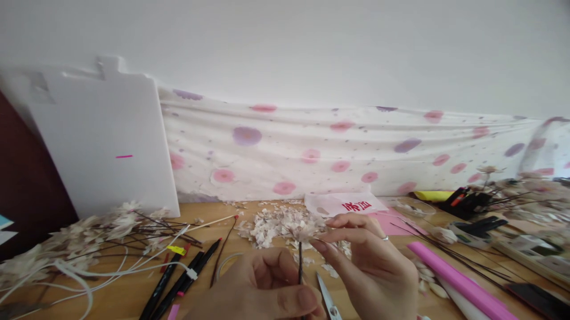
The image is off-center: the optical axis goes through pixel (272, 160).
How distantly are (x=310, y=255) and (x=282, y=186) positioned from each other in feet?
0.955

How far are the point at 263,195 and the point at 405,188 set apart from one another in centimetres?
72.8

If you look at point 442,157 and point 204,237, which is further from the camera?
point 442,157

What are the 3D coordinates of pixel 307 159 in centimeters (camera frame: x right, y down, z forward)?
(13.4, -0.4, 53.3)

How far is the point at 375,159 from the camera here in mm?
573

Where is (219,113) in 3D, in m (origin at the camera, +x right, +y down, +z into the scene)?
(-0.150, -0.180, 0.403)

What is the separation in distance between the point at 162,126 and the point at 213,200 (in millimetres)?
394

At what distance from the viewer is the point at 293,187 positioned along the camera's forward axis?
596 mm

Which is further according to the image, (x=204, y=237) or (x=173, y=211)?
(x=173, y=211)

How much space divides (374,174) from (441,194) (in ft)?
1.245

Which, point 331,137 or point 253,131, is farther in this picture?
point 331,137

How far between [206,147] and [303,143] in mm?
326

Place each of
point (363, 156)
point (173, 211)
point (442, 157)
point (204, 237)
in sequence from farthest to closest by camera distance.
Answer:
1. point (442, 157)
2. point (363, 156)
3. point (173, 211)
4. point (204, 237)

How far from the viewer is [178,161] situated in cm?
47.5

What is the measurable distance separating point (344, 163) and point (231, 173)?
450mm

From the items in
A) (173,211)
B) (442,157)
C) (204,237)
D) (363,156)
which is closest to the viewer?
(204,237)

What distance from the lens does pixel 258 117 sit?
1.396ft

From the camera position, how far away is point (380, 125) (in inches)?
19.48

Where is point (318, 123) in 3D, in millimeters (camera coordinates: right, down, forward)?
(154, -163, 465)

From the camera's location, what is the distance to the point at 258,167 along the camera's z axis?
525 mm

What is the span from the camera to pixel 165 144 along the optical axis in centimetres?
40.1

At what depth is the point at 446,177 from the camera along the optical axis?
0.713 metres

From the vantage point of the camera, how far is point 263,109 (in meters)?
0.413
